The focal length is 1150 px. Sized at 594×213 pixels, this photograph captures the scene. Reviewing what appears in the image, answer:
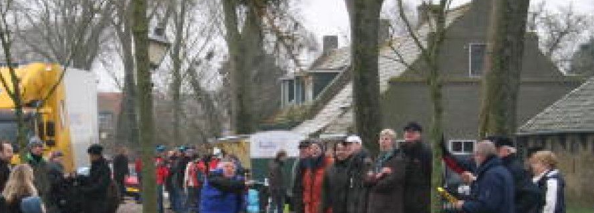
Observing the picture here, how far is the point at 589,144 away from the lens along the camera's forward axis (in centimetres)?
3582

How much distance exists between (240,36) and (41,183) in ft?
64.3

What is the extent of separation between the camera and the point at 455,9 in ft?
156

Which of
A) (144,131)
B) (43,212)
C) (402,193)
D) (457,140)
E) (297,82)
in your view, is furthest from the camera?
(297,82)

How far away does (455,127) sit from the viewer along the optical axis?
45591 millimetres

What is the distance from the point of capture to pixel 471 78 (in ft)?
151

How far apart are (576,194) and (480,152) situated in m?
27.3

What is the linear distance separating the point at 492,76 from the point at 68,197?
22.0 ft

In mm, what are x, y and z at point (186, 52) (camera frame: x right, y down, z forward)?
(-4962, -2440, 51373)

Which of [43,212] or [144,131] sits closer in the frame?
[43,212]

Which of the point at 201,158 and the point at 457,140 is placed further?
the point at 457,140

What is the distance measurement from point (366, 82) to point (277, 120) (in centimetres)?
3711

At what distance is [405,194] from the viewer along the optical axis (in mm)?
13011

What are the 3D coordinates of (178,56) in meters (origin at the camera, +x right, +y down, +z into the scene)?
(-5.05, -2.15, 48.76)

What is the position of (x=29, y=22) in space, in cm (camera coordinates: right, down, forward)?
(-1195, -374, 5075)

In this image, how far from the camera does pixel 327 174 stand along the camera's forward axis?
1456cm

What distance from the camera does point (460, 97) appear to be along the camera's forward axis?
45.9m

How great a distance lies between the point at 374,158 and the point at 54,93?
10.2m

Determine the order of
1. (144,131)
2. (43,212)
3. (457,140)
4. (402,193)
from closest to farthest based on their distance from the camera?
(43,212), (402,193), (144,131), (457,140)

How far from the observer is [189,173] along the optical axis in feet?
88.9

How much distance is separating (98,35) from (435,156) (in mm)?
36822

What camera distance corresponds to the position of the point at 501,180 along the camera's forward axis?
1009 cm

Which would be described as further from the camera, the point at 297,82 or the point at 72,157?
the point at 297,82
